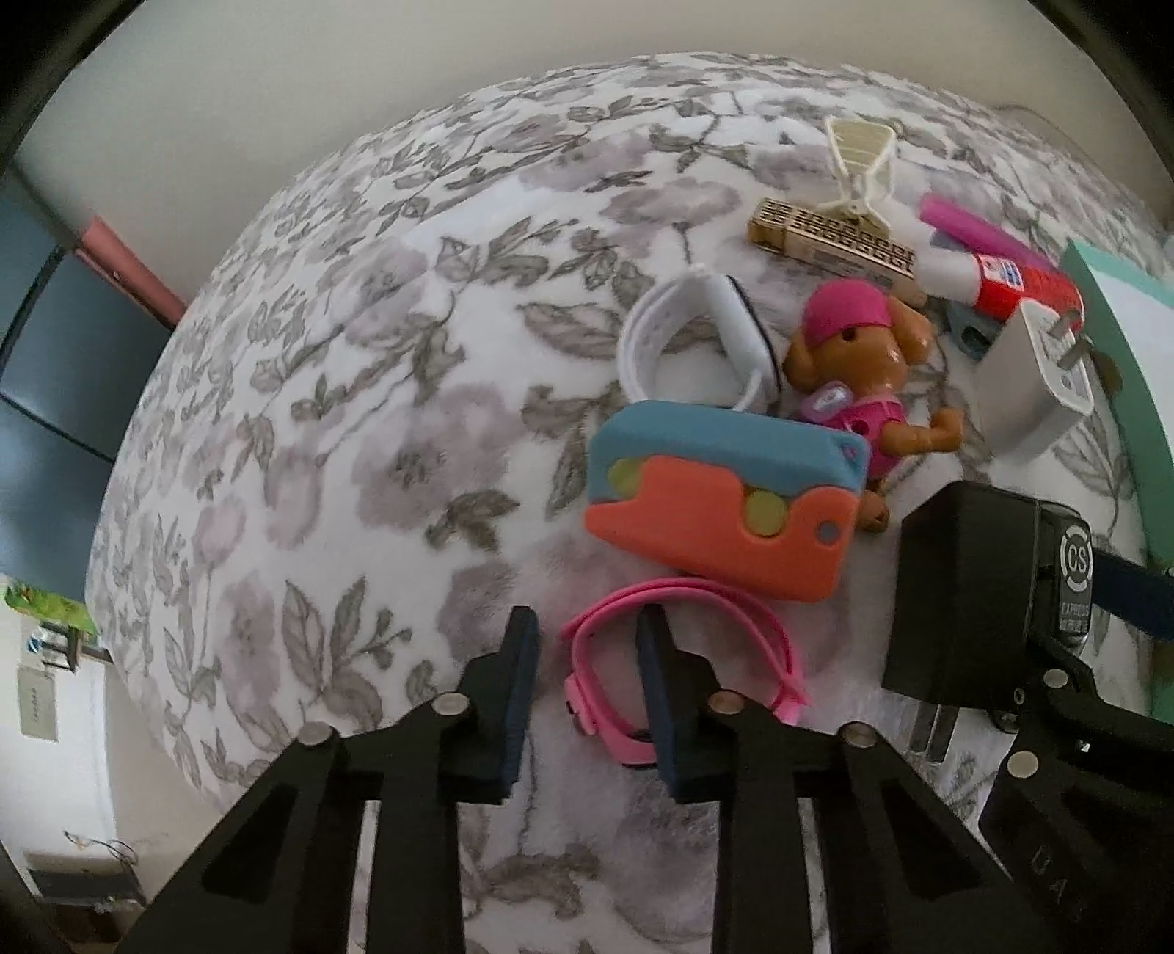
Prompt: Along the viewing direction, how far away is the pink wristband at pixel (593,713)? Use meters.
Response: 0.115 meters

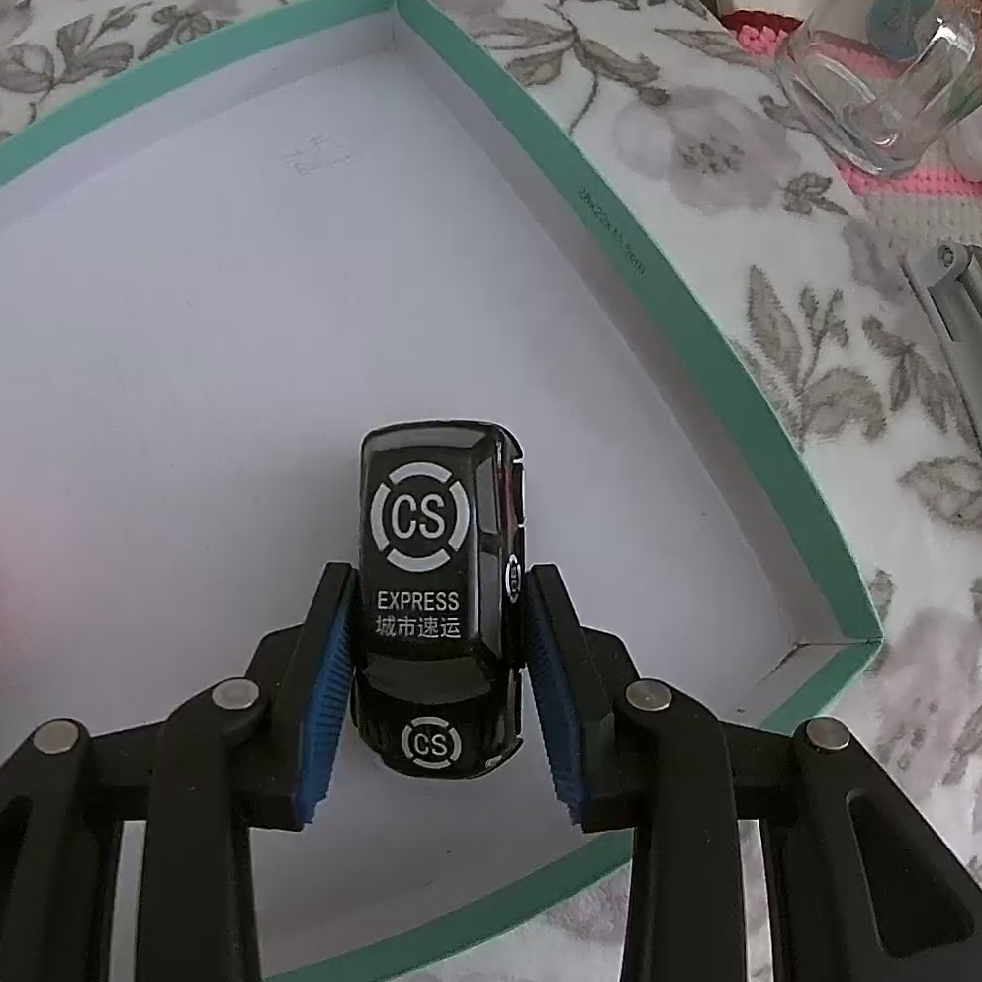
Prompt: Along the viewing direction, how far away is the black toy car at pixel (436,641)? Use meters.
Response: 0.098 meters

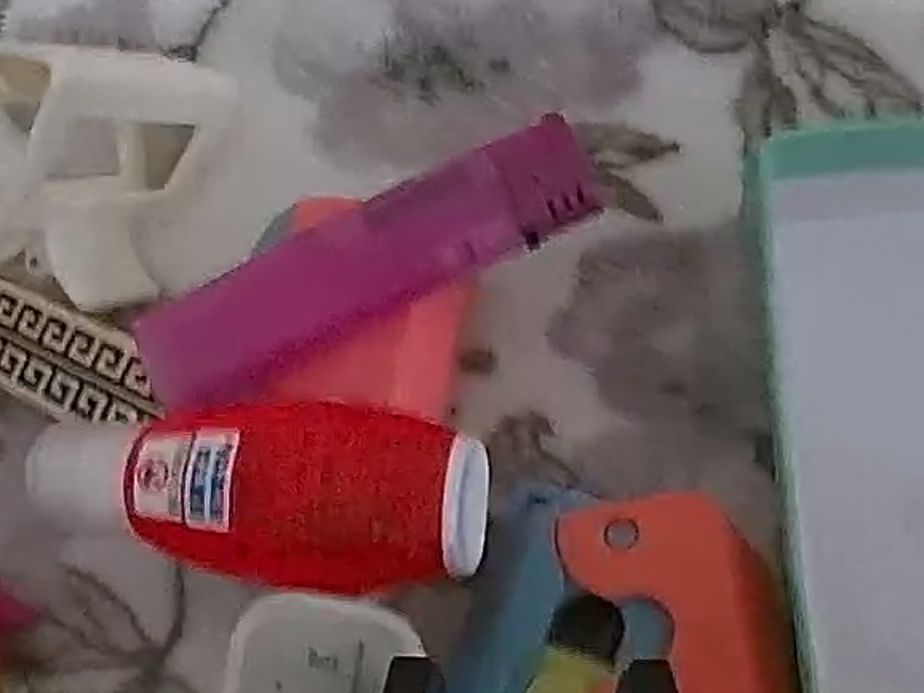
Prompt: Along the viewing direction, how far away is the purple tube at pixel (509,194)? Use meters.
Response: 0.154 meters

